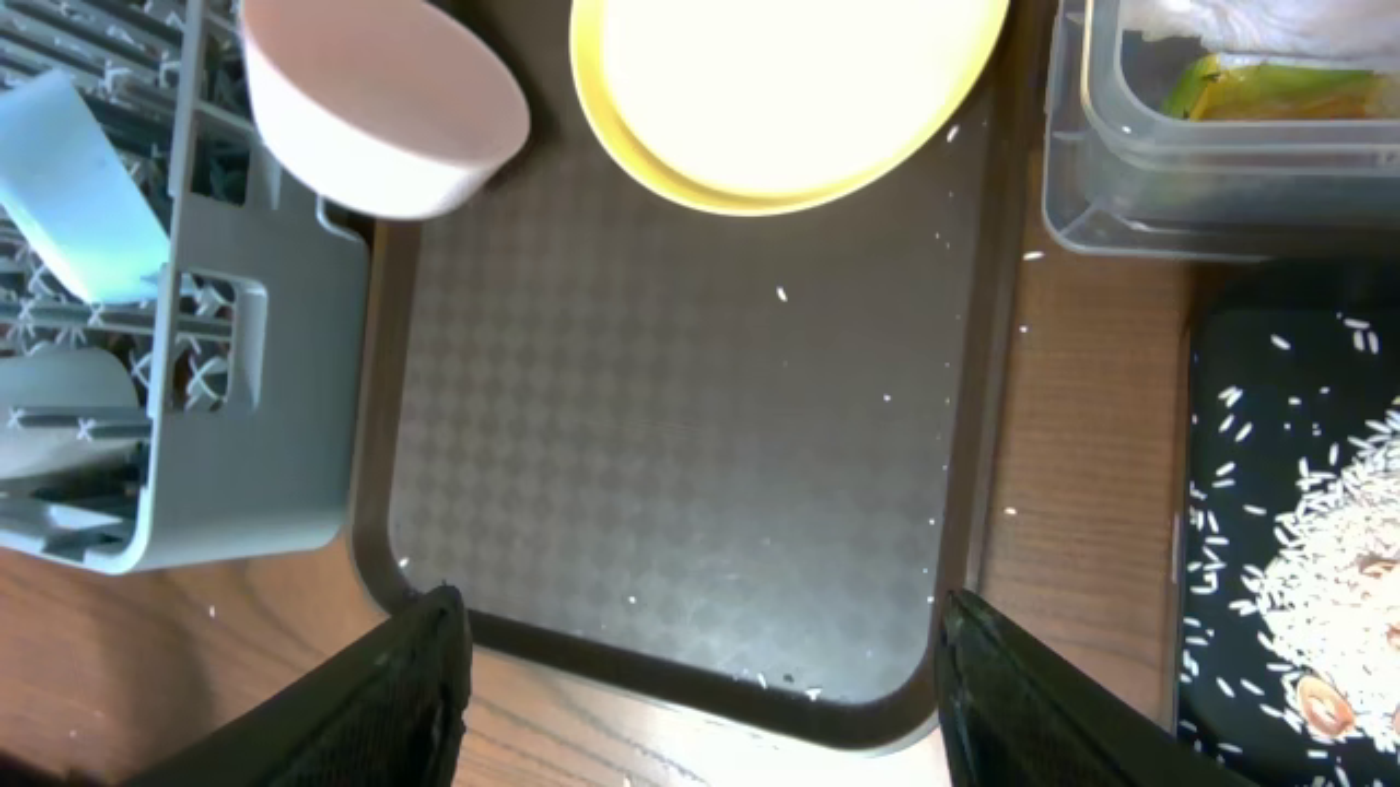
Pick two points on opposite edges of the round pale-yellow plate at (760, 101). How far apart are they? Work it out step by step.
Real span ~ 15.8 cm
Edges: (582, 108), (954, 108)
Apparent span = 954 - 582 = 372 px
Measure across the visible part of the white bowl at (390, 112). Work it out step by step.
Real span ~ 11.5 cm
Edges: (254, 109), (528, 109)
Apparent span = 528 - 254 = 274 px
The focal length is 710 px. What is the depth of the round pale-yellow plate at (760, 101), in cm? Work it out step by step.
Distance from the camera = focal length * real span / apparent span = 710 * 15.8 / 372 = 30.2 cm
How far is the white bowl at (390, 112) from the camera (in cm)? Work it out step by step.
Distance from the camera = focal length * real span / apparent span = 710 * 11.5 / 274 = 29.8 cm
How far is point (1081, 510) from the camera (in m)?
0.264
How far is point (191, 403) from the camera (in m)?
0.314
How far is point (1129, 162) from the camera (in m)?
0.192
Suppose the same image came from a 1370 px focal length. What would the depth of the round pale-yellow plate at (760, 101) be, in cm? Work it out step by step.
Distance from the camera = focal length * real span / apparent span = 1370 * 15.8 / 372 = 58.2 cm
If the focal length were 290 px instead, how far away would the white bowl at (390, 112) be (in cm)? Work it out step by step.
Distance from the camera = focal length * real span / apparent span = 290 * 11.5 / 274 = 12.2 cm
